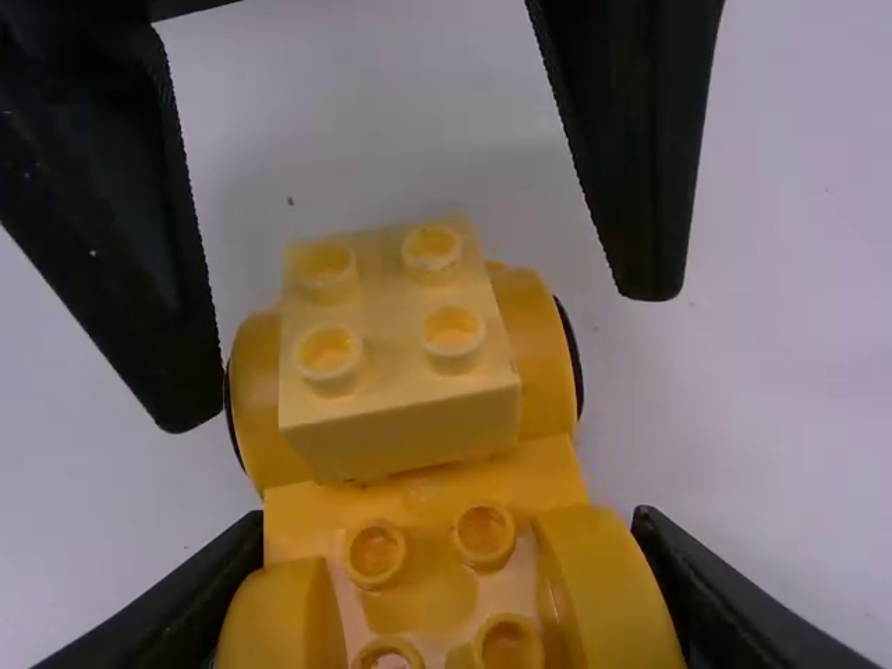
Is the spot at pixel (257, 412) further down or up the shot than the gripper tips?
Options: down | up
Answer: up
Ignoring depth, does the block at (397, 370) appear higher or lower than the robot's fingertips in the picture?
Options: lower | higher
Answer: higher
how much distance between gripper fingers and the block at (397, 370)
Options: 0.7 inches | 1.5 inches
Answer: 1.5 inches
